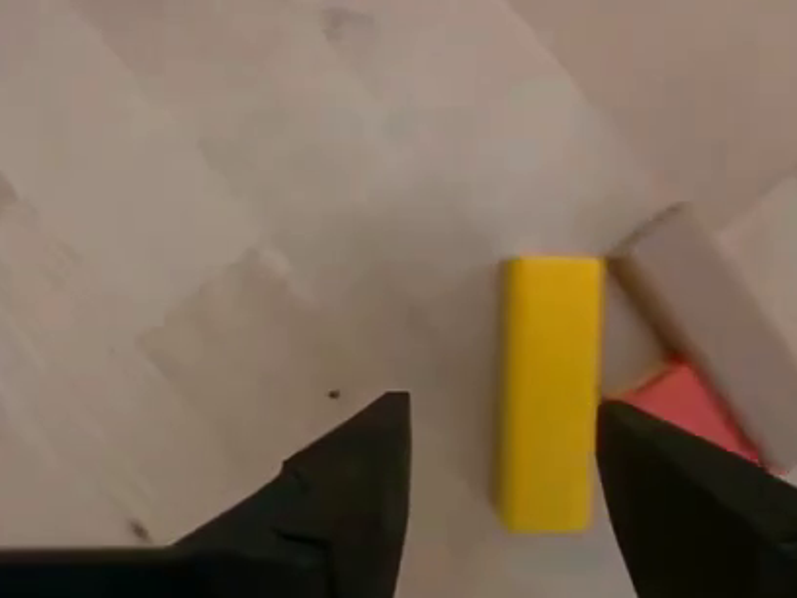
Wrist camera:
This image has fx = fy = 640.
A person faces the camera. To push the yellow block at (549, 385) toward the tan block at (723, 335), which way should they slide it, their right or left?
=> Left.
Suppose the yellow block at (549, 385) and the tan block at (723, 335) switched positions. On which side of the yellow block at (549, 385) would the tan block at (723, 335) then be, right or left?
=> Left.
